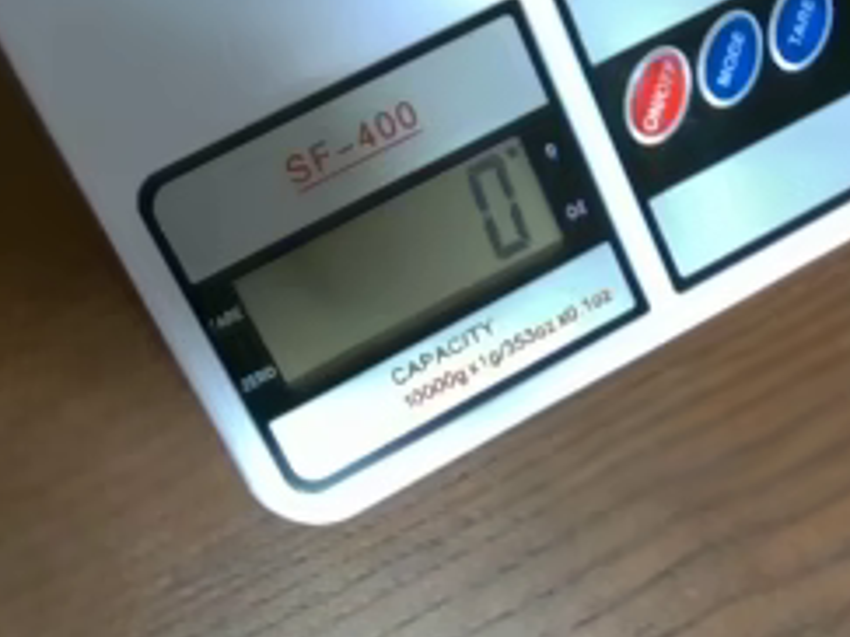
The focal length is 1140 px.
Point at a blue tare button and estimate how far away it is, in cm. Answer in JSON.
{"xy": [732, 43], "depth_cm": 18.8}
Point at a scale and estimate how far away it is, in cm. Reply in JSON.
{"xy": [484, 96], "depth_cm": 18.0}
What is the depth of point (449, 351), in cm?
18.7
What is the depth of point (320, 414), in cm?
18.4
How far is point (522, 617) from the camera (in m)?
0.210
